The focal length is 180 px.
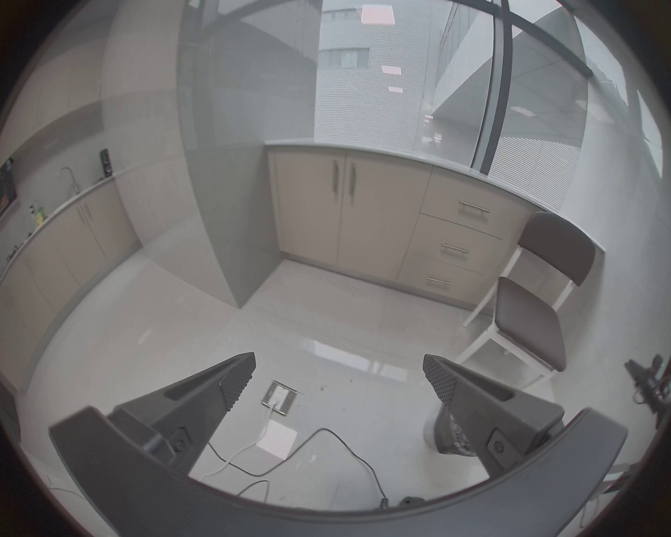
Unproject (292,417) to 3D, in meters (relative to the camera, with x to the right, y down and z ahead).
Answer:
(-0.172, 0.593, 0.580)

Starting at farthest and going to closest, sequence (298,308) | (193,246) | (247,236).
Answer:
(298,308) > (247,236) > (193,246)

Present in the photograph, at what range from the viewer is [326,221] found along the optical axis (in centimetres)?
95.6

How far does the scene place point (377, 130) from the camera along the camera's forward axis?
3.236 ft

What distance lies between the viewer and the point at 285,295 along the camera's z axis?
1067 millimetres

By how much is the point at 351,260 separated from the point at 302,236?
33.0 centimetres

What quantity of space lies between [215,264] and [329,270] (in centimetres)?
73.8

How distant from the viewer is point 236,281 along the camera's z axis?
863 mm

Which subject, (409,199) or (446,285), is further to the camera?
(446,285)

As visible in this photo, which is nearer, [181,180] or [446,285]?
[181,180]

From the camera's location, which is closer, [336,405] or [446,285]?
[336,405]

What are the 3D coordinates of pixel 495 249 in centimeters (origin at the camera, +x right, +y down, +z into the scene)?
(80.2, -9.7, 71.5)

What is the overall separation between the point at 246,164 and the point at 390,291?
108.6cm

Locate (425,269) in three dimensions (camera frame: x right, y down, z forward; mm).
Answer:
(499, 1, 934)

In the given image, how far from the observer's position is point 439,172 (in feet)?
2.053

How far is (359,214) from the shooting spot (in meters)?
0.868

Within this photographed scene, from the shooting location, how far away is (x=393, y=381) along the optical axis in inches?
28.25

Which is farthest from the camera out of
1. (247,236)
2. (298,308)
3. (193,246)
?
(298,308)

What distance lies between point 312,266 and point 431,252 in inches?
30.70

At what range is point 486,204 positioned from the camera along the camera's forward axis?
61.8 cm

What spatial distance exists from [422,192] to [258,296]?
3.416 feet

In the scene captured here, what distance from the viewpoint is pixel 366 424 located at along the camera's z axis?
57.4 centimetres

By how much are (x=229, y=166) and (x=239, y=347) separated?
82.9 cm
